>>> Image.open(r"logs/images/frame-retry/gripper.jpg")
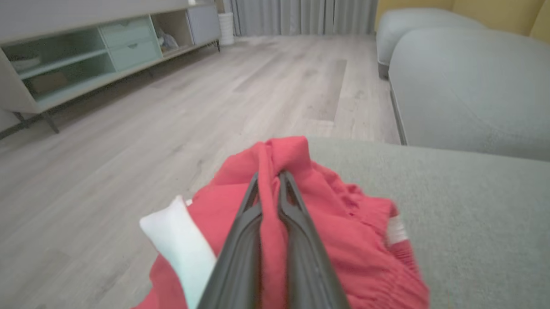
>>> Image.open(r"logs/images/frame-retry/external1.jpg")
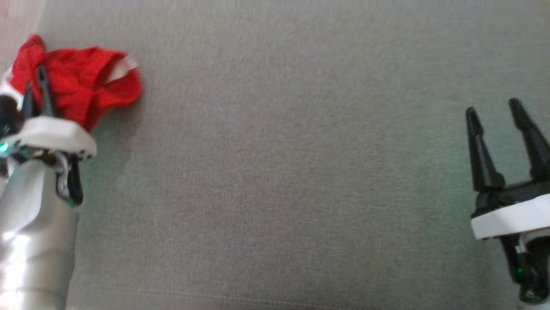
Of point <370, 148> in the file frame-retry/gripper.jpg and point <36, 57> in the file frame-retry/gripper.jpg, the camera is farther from point <36, 57> in the file frame-retry/gripper.jpg.
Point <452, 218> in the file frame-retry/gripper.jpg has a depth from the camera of 20 cm.
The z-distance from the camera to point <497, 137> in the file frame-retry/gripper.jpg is 40 cm.
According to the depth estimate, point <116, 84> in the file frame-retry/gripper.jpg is 190 cm from the camera.
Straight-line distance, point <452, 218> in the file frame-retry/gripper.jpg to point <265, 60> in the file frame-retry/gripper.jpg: 222 cm.
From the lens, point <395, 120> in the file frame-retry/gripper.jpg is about 108 cm away.
